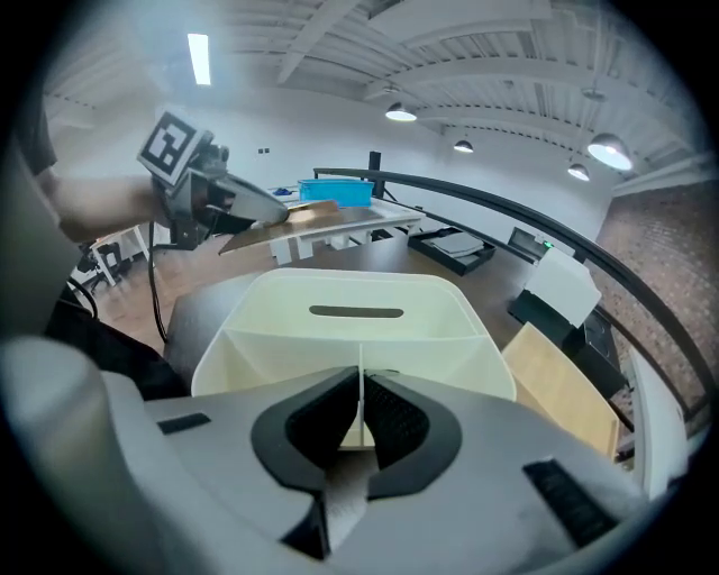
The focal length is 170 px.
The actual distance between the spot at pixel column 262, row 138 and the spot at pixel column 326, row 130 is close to 1.39 m.
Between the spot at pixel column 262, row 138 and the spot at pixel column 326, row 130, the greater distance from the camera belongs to the spot at pixel column 326, row 130.
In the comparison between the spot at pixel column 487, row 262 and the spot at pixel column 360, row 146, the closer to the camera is the spot at pixel column 487, row 262.
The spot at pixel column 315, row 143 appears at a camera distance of 3.03 m.
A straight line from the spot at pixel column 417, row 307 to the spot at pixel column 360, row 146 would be 4.78 m long.
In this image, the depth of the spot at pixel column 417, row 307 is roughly 0.20 m.
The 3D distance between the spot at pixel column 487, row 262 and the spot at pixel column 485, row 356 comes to 0.57 m.
